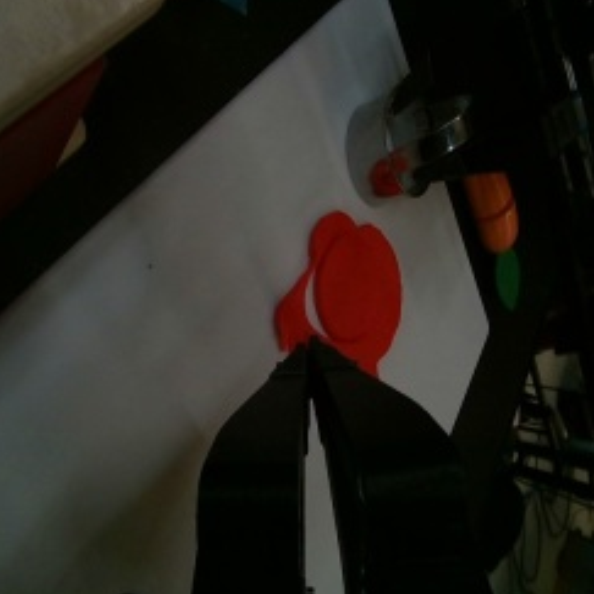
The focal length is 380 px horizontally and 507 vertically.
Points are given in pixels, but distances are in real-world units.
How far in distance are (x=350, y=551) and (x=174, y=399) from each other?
11.1cm

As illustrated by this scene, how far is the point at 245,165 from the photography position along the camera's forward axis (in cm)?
20.8

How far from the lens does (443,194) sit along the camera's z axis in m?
0.329

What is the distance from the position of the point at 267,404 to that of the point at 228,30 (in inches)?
6.69

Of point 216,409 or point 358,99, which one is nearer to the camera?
point 216,409

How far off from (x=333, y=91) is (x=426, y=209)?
11.3 centimetres

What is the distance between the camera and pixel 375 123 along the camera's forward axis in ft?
0.799

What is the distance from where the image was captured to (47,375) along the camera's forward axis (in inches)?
5.99

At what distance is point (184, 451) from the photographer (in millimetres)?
185

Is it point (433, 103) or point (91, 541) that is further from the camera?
point (433, 103)

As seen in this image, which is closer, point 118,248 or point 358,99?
point 118,248

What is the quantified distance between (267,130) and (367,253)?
3.57 inches

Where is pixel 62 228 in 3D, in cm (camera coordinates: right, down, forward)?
(-9.7, -2.1, 15.7)

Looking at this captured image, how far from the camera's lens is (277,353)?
0.710ft

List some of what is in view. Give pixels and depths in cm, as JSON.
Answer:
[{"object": "orange toy", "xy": [492, 209], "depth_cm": 34.8}]

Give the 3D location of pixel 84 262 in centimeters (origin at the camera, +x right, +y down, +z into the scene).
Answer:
(-9.0, -1.1, 16.1)

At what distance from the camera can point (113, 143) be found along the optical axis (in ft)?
0.556

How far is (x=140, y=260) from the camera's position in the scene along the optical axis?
17.4 centimetres
